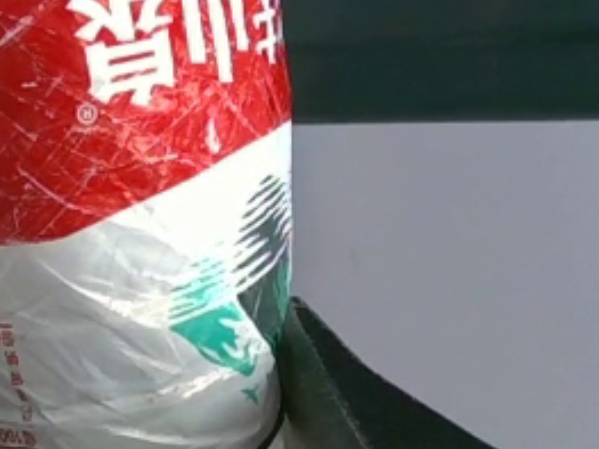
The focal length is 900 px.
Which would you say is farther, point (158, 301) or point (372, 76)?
point (372, 76)

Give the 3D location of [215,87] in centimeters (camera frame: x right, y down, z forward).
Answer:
(-1.0, -1.6, 10.4)

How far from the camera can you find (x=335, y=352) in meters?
0.117

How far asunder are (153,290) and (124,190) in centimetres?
1.3

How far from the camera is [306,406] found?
0.104 meters

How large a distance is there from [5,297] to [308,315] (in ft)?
0.156

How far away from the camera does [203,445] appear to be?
116 mm

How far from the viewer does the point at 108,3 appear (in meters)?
0.094

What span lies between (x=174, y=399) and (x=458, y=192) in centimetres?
82.9

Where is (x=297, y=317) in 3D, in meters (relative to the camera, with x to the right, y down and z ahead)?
(-0.001, 0.013, 0.130)

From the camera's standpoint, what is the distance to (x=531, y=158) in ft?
3.015

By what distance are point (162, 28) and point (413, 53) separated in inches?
13.01

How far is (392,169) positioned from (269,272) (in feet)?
2.747

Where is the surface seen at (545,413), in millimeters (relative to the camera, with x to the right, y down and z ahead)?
(212, 165, 822)

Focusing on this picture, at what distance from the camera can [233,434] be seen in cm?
11.9

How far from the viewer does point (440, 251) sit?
0.901m

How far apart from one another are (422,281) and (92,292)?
0.804m

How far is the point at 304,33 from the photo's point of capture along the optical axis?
429 millimetres

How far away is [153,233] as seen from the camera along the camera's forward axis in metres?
0.104
